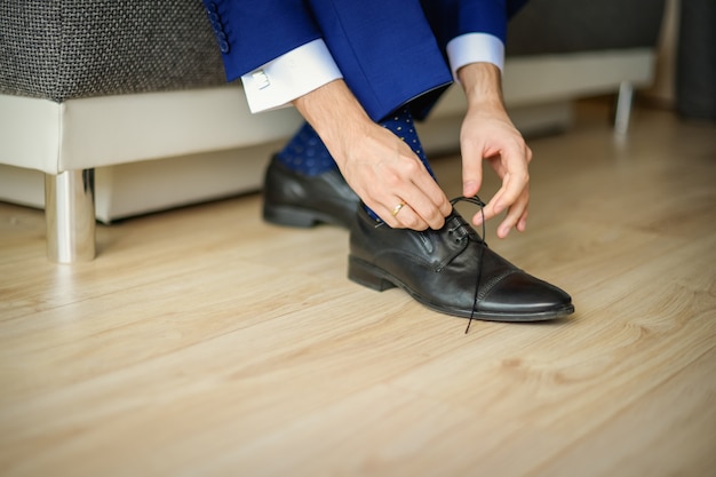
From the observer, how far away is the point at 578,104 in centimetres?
307

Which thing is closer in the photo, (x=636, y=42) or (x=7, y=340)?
(x=7, y=340)

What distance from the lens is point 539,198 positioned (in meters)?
1.51

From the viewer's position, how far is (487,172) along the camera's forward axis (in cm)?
174

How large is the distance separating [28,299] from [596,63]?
1.71 m

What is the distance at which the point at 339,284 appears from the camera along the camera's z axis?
1.01 meters

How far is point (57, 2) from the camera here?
2.97 ft

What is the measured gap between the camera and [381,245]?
957mm

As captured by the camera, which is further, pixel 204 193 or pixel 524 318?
pixel 204 193

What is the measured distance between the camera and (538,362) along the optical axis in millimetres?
778

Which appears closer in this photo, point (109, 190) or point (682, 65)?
point (109, 190)

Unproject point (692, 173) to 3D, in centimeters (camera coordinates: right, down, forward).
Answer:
(73, -14, 178)

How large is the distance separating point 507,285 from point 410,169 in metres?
0.16

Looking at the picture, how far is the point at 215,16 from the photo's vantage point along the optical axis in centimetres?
89

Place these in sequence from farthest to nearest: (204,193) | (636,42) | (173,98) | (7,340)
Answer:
(636,42), (204,193), (173,98), (7,340)

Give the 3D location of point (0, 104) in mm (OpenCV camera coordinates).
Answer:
(-441, -165, 1006)

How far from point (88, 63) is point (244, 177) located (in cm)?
50

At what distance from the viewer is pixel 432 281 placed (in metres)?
0.90

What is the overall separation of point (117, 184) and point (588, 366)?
2.43 feet

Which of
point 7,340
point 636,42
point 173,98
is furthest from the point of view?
point 636,42

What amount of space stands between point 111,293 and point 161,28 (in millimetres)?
342

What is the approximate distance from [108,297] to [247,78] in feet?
0.97

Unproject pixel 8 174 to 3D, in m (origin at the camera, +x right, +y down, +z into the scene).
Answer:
(-0.54, -0.10, 1.25)
